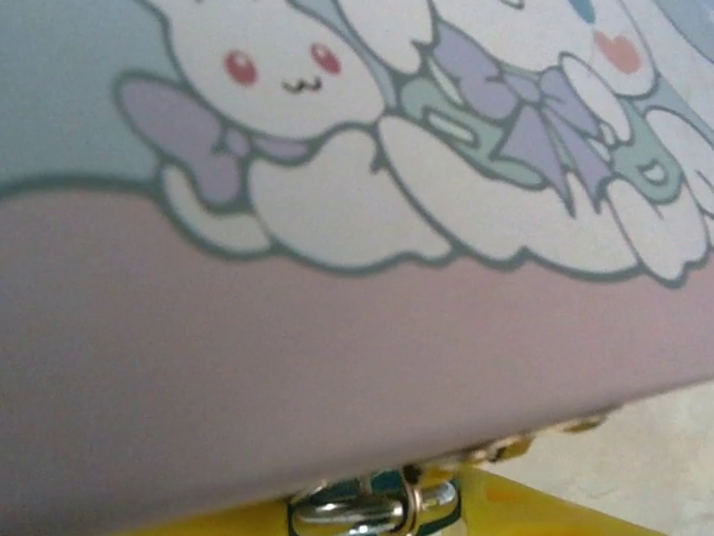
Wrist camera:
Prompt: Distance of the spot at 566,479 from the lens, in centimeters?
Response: Around 19.3 centimeters

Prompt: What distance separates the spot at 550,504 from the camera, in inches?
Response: Around 2.9 inches

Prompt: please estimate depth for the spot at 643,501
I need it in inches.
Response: Around 8.6 inches

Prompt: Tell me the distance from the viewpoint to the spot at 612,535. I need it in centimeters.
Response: Around 6.5 centimeters

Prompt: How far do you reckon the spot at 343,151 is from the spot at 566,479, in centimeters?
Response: Around 18.3 centimeters

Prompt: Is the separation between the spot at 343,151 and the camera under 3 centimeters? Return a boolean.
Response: False

